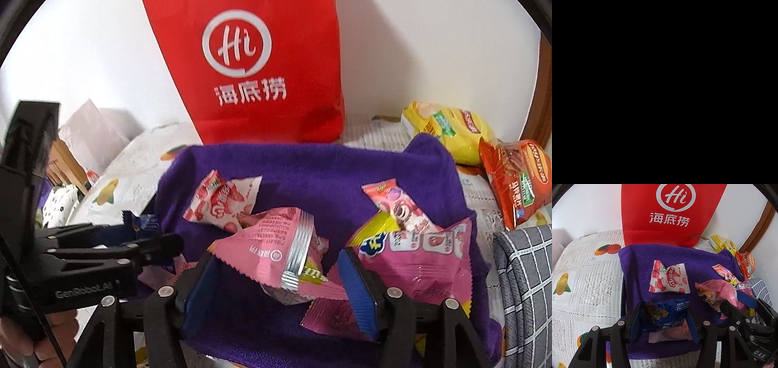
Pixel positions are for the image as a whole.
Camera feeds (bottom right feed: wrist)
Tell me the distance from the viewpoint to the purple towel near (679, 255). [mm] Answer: 219
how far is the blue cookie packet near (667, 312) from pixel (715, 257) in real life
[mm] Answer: 235
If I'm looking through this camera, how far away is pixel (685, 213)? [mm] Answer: 177
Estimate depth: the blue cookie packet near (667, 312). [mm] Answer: 92
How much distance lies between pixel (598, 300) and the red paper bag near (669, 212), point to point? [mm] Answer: 233
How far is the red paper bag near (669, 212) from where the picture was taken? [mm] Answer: 171
